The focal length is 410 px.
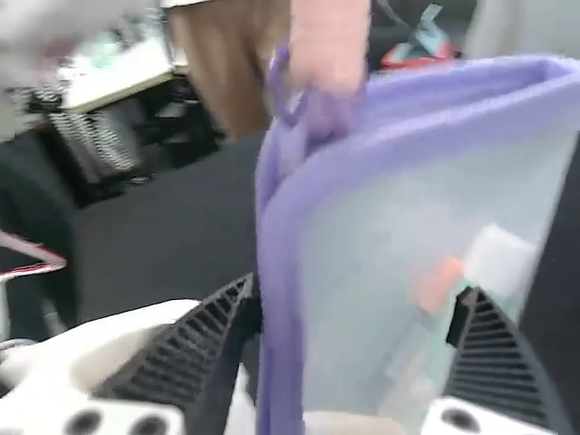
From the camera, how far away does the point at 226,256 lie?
1.488 ft

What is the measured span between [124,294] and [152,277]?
0.110 feet

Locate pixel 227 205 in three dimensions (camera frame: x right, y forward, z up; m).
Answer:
(-0.077, 0.541, 0.009)

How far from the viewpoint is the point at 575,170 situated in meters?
0.405

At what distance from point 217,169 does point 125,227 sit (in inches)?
6.35

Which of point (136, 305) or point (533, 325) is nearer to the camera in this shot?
point (533, 325)

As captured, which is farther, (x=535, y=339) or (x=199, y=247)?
(x=199, y=247)

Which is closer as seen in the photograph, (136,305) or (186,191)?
(136,305)

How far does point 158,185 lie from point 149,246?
161 mm

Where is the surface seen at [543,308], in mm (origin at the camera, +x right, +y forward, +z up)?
(187, 297, -70)

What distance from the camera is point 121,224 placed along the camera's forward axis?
1.905ft

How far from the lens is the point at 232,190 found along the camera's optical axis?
0.569 meters

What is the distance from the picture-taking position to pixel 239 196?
0.552 m

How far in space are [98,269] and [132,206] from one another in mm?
138

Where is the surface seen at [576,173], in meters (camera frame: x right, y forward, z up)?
(0.286, 0.401, 0.038)

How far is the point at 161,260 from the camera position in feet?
1.580

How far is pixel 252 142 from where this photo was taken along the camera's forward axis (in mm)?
679

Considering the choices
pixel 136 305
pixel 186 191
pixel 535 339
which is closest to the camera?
pixel 535 339

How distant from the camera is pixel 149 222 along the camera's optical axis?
0.561 meters

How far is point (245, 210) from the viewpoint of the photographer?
519 millimetres

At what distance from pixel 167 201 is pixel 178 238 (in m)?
0.107

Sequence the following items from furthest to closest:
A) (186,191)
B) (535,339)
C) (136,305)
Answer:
(186,191) → (136,305) → (535,339)

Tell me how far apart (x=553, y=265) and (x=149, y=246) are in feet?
1.402
